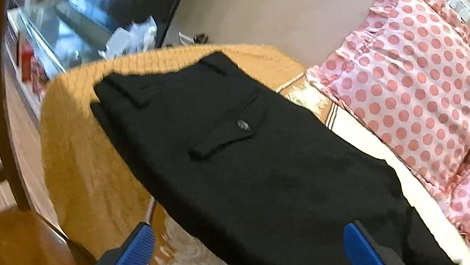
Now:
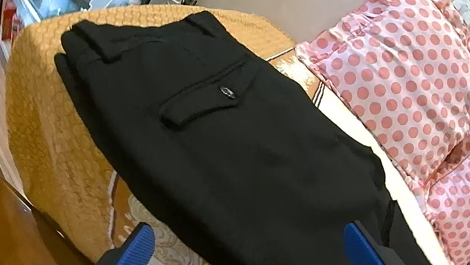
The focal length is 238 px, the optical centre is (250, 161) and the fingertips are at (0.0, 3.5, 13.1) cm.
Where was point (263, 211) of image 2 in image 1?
[281, 225]
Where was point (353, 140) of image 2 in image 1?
[366, 155]
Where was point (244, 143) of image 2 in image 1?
[261, 168]
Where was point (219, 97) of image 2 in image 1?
[237, 130]
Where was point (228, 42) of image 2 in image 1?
[240, 79]
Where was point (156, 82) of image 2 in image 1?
[182, 122]
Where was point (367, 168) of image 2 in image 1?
[382, 180]
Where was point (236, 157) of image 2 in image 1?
[255, 180]
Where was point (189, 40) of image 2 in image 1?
[205, 80]
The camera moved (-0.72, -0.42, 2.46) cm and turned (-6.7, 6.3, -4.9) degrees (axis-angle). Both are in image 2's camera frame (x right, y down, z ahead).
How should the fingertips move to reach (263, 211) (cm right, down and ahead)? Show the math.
Match in image 1: (281, 225)
Lens distortion: too large to triangulate
Depth ≈ 13.9 cm
Right of the camera = (x - centre x) · depth / focal length = (263 - 250) · 13.9 / 238 = 0.8 cm
Down from the camera = (y - centre y) · depth / focal length = (211 - 161) · 13.9 / 238 = 2.9 cm
From the fingertips = (right, down, depth) - fingertips = (0.8, 2.9, 13.9) - (0.0, 3.5, 13.1) = (0.8, -0.6, 0.8) cm
Would the fingertips close on that exact spot? maybe
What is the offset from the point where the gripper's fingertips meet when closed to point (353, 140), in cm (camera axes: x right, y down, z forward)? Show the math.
Match in image 1: (366, 155)
Lens distortion: too large to triangulate
Depth ≈ 30.4 cm
Right of the camera ≈ 14.1 cm
Down from the camera ≈ -2.9 cm
From the fingertips = (right, down, depth) - fingertips = (14.1, -2.9, 30.4) - (0.0, 3.5, 13.1) = (14.1, -6.4, 17.3) cm
Would the fingertips close on that exact spot? no
